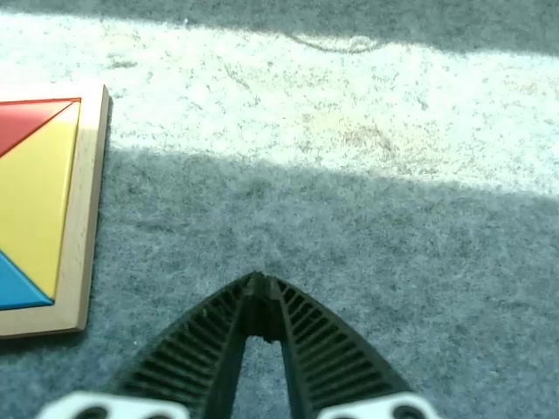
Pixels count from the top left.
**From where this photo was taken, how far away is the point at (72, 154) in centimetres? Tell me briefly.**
The point at (72, 154) sits about 18 cm away.

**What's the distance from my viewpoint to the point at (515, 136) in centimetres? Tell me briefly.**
It's 20 cm away.

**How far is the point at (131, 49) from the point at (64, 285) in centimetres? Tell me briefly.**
About 13 cm, straight-line.

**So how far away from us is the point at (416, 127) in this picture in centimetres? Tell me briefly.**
Looks like 20 cm.

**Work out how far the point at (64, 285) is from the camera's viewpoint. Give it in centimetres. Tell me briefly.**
Roughly 15 cm from the viewpoint.

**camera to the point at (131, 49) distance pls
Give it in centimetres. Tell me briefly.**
Its depth is about 22 cm.

